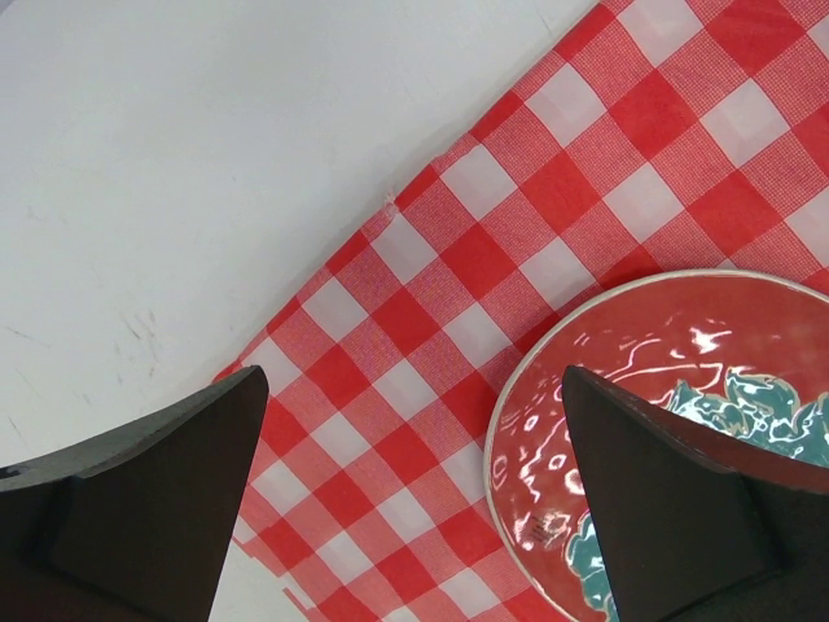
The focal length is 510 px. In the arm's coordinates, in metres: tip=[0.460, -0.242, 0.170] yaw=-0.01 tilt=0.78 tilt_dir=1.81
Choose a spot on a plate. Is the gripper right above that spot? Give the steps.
Plate: pixel (720, 346)
Where the gripper would land: (475, 315)
Gap right in the image ≈ 0.126 m
Gap up in the image ≈ -0.012 m
Image right, in the arm's axes = (cos(yaw), sin(yaw)) = (cos(-0.01), sin(-0.01)) = (1.000, -0.010)
Image up, in the arm's axes = (-sin(yaw), cos(yaw)) = (0.010, 1.000)
Move = gap right × image right + gap up × image up = 0.126 × (1.000, -0.010) + (-0.012) × (0.010, 1.000) = (0.126, -0.013) m
Target = tip + move = (0.460, -0.242) + (0.126, -0.013) = (0.586, -0.255) m
Length of the move = √(0.126² + (-0.013)²) = 0.127 m
Lined up (within 0.02 m)? 0.127 ≥ 0.02, so no
